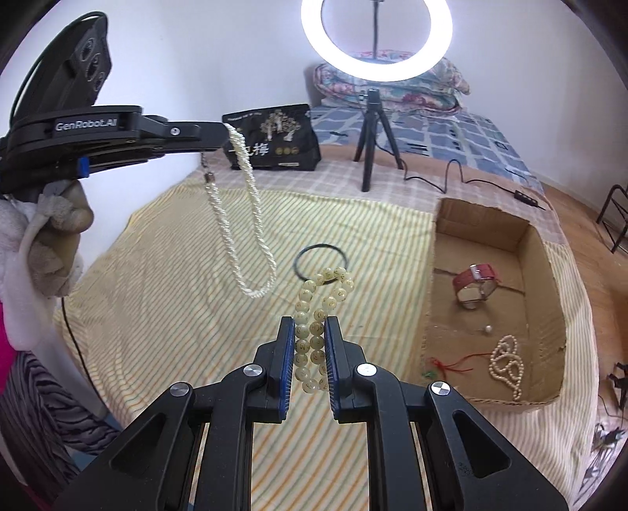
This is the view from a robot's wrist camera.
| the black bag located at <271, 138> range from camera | 49.3 cm |
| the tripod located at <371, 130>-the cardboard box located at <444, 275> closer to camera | The cardboard box |
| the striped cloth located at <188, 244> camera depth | 38.2 cm |
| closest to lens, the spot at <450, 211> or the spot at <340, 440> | The spot at <340, 440> |
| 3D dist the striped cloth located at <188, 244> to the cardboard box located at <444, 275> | 39.8 cm |
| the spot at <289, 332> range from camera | 10.2 cm |
